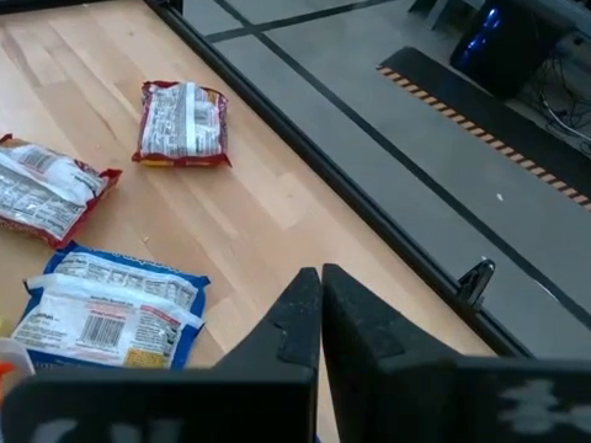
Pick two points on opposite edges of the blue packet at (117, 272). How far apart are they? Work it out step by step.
True size ≈ 14.3 cm
Edges: (53, 255), (205, 296)
Apparent size = √((205 − 53)² + (296 − 255)²) = 157 px
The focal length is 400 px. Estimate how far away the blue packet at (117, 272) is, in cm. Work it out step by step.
Depth = focal length × true size ÷ apparent size = 400 × 14.3 ÷ 157 = 36.4 cm
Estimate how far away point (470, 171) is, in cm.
209.5
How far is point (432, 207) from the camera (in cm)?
184.8
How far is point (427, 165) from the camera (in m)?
2.029
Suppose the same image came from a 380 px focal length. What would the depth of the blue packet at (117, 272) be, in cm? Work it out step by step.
Depth = focal length × true size ÷ apparent size = 380 × 14.3 ÷ 157 = 34.6 cm
